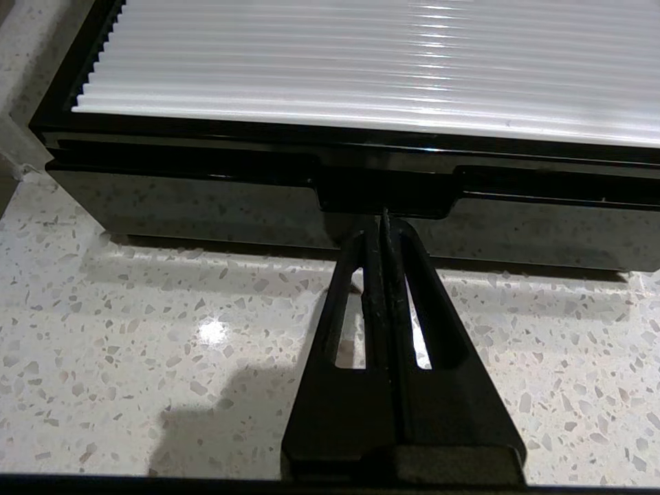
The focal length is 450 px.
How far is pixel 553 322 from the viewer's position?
169 mm

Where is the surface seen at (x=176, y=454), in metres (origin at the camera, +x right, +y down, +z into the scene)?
(-0.051, 0.069, 0.150)

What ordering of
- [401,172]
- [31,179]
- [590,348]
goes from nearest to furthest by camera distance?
[401,172] < [590,348] < [31,179]

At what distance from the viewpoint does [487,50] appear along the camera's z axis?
0.15 meters

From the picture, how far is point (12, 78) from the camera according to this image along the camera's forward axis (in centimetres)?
17.9

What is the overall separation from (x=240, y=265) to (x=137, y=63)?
8.0 cm

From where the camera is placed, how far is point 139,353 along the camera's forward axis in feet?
0.55

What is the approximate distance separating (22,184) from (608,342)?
255 millimetres

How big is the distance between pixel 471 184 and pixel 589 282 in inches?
3.26

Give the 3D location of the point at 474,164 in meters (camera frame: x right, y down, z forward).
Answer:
(0.042, -0.024, 0.130)

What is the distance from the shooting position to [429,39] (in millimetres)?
149

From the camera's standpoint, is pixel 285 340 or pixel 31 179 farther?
pixel 31 179

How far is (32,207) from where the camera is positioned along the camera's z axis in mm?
198

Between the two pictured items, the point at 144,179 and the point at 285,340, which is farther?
the point at 285,340

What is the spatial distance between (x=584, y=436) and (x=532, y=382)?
0.02m

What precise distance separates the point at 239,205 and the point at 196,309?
0.05 metres

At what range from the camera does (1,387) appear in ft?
0.53

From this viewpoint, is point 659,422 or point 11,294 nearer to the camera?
point 659,422

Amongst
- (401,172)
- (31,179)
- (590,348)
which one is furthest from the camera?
(31,179)

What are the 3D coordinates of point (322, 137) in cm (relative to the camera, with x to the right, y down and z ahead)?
(-0.2, -3.2, 13.0)

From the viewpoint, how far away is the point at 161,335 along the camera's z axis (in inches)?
6.70

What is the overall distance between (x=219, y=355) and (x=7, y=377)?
0.08m

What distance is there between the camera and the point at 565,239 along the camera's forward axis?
150 millimetres
